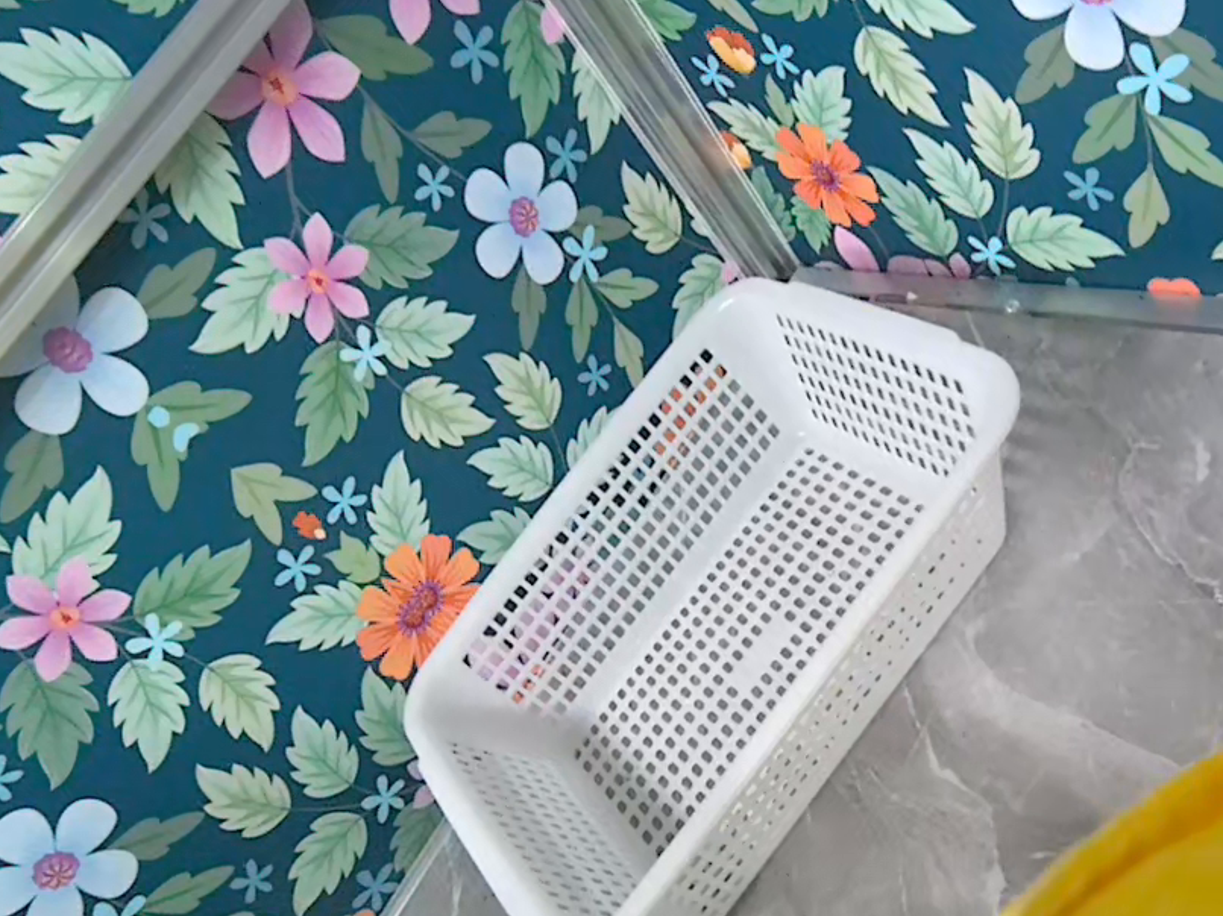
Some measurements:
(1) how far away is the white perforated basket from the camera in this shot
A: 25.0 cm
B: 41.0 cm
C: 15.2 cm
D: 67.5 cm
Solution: D: 67.5 cm
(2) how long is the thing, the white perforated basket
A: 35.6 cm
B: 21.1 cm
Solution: A: 35.6 cm
